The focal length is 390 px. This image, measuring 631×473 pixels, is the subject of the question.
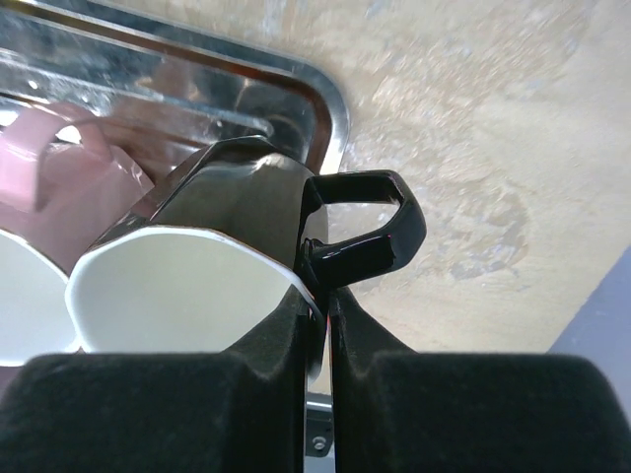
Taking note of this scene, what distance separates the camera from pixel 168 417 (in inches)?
1.24

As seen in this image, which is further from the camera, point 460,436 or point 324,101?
point 324,101

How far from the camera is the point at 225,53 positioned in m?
0.20

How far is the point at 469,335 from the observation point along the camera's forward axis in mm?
328

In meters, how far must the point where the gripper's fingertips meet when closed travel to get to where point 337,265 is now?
0.03

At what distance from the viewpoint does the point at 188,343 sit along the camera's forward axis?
161mm

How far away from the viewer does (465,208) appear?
260mm

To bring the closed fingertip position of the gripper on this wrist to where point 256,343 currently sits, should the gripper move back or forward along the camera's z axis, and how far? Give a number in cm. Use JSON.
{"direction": "back", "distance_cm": 6.6}

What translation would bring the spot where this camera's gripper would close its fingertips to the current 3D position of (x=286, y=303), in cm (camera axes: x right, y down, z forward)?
(-0.9, 0.2, -3.7)

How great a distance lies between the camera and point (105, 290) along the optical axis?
128 millimetres

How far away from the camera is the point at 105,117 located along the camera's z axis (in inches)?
9.03

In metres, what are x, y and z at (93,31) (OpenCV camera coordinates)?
(-0.121, -0.112, 0.202)

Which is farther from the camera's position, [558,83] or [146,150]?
[146,150]

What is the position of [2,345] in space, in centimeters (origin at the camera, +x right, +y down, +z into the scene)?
(-15.2, 5.0, 18.2)

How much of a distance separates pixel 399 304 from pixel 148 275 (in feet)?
0.69

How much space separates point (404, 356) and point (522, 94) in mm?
231

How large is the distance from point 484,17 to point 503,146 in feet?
0.24

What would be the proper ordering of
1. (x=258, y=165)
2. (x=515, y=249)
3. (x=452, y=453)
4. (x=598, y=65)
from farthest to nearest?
(x=515, y=249), (x=598, y=65), (x=258, y=165), (x=452, y=453)

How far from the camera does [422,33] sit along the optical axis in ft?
0.66

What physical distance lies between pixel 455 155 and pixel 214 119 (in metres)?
0.15

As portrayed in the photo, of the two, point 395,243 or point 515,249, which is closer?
point 395,243

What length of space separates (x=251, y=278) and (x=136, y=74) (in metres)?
0.14

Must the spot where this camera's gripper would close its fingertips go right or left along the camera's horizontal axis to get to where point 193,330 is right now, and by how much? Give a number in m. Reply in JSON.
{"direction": "left", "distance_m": 0.053}

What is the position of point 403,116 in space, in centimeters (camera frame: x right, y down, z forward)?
(4.8, -7.3, 22.7)

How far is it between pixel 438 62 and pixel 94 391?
0.23 meters

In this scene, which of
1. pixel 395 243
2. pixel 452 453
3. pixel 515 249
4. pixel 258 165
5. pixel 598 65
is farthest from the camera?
pixel 515 249

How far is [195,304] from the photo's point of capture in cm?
16.2
